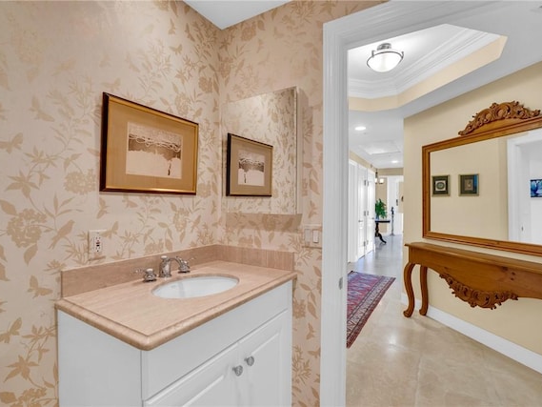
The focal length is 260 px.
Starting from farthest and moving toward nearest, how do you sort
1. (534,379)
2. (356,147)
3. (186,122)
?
(356,147), (534,379), (186,122)

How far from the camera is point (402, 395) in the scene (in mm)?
1800

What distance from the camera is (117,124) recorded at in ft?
3.95

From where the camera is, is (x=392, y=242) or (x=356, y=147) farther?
(x=392, y=242)

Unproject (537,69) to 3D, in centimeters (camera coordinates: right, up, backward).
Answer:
(203, 102, -205)

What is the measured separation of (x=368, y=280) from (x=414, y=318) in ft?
4.54

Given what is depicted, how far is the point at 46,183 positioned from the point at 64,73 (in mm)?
450

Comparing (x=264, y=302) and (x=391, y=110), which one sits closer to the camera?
(x=264, y=302)

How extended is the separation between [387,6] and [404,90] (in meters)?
1.93

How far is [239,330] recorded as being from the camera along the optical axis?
110 cm

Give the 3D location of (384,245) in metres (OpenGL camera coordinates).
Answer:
(3.52, -1.30, -8.29)

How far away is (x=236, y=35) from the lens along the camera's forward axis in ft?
5.67

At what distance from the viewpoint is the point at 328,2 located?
1420mm

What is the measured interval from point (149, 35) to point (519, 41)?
231 centimetres

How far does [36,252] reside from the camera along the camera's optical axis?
3.22 feet

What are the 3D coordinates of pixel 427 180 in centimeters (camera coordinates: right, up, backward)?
(175, 26, -299)

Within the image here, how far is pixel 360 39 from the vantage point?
1.37m

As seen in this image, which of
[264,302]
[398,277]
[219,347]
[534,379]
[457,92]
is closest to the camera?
[219,347]

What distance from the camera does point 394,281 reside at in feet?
14.2

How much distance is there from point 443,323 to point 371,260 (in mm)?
3140

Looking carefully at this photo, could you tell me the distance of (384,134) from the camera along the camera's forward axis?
425cm

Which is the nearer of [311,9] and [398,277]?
[311,9]

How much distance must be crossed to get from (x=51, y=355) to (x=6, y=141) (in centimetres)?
83
